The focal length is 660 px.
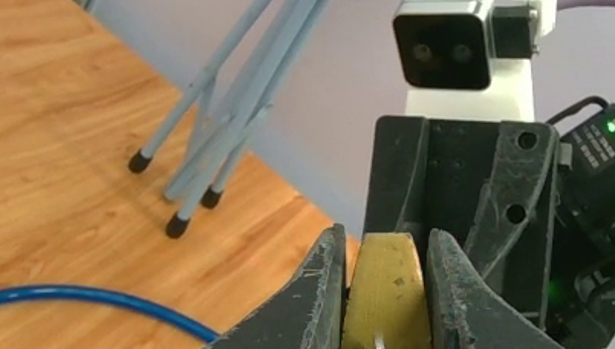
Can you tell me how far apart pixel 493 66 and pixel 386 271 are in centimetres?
19.7

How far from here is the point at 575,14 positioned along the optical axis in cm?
71.8

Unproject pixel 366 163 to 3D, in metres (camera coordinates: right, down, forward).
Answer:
(0.081, -0.015, 0.882)

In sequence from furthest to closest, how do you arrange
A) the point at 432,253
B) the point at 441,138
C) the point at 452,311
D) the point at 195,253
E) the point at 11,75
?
the point at 11,75 > the point at 195,253 > the point at 441,138 > the point at 432,253 > the point at 452,311

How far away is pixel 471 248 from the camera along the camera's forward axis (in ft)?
0.776

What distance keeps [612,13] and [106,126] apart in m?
0.591

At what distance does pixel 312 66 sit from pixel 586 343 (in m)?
0.583

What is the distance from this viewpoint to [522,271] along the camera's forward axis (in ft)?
0.819

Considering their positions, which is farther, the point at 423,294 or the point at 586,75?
the point at 586,75

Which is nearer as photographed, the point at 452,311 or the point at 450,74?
the point at 452,311

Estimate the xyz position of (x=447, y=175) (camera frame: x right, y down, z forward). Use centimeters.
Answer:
(6.0, 0.0, 27.6)

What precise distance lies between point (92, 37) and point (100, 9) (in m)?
0.092

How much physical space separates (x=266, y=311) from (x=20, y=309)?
1.711ft

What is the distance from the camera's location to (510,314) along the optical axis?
9.5 centimetres

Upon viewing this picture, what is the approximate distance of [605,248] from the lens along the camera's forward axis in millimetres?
338

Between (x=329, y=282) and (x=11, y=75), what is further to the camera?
(x=11, y=75)

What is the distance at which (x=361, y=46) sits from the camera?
83.7 cm

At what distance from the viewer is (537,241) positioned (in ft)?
0.828

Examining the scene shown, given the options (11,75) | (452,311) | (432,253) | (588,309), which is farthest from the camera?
(11,75)

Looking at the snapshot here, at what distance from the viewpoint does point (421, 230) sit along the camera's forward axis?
268 millimetres

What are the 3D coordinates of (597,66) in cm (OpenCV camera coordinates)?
(33.4, -12.4, 72.4)

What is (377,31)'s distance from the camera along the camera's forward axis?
822 millimetres

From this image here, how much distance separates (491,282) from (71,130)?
0.620m
